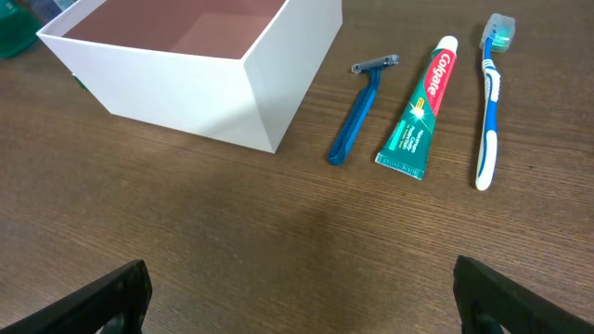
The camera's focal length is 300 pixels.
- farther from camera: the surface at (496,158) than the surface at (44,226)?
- no
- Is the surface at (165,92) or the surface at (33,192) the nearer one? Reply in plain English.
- Looks like the surface at (165,92).
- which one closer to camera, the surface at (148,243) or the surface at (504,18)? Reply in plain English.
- The surface at (148,243) is closest.
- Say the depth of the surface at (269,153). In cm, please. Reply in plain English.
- Looks like 25.8cm.
